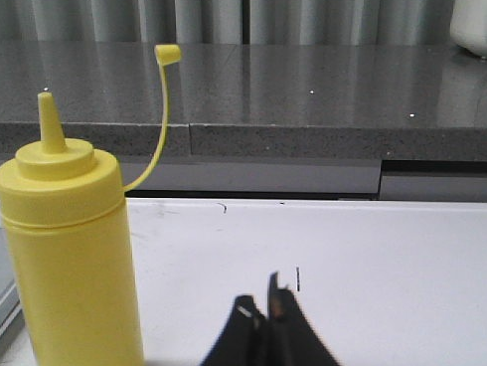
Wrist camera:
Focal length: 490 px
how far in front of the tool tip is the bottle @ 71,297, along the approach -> about 12.3cm
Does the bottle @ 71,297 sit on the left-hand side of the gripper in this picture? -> yes
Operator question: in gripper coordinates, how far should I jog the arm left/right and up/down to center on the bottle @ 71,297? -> left: 10.1cm / down: 6.9cm
